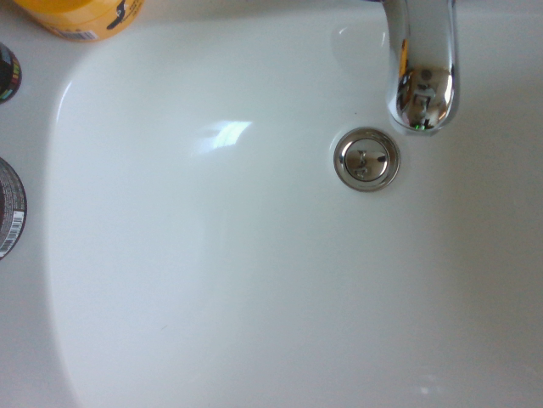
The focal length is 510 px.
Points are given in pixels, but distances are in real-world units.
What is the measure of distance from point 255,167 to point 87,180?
0.11 m

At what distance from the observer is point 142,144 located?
13.98 inches

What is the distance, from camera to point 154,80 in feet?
1.14

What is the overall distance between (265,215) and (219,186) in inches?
1.51

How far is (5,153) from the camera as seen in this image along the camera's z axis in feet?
1.11

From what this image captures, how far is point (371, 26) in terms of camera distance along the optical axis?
331 millimetres

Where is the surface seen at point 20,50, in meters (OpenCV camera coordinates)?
(-0.166, -0.098, 0.342)

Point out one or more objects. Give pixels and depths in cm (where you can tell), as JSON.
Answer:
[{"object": "faucet", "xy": [421, 64]}, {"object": "orange jar", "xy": [81, 17], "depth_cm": 31.4}]

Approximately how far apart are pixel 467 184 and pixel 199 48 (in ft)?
0.67

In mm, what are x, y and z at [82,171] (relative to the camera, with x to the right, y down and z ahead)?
(-125, -18, 341)

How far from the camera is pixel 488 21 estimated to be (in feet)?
1.07

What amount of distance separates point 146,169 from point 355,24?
170mm

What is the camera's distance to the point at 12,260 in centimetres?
33.4

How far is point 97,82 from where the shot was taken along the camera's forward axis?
1.108ft

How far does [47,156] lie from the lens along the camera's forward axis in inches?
13.65
